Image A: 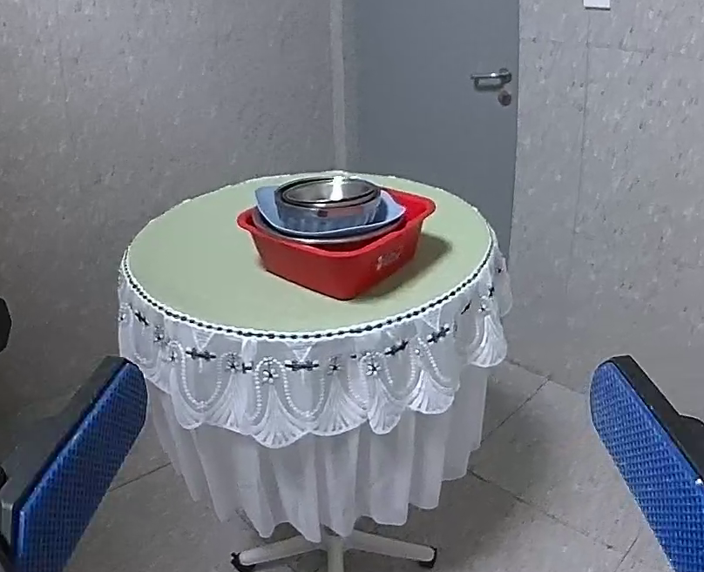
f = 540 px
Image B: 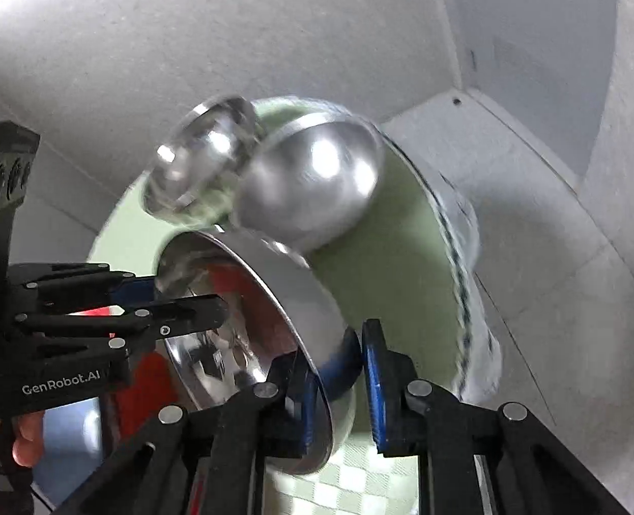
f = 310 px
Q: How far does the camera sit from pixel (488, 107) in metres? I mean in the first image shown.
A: 1.91 m.
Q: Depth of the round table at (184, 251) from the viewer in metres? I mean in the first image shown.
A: 0.88 m.
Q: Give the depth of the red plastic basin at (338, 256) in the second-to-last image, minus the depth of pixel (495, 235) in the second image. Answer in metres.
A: -0.42 m.
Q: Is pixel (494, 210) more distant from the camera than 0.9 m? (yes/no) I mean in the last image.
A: Yes.
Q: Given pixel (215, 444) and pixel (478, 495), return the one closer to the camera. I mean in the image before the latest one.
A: Pixel (215, 444).
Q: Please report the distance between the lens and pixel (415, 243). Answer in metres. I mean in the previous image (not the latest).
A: 0.78 m.
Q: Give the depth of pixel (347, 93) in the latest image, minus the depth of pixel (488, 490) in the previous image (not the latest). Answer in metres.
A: -0.25 m.
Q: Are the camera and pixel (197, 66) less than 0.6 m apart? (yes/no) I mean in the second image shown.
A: No.
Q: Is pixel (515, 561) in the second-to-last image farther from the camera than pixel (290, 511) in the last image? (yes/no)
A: Yes.
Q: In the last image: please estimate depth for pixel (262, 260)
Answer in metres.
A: 0.11 m.
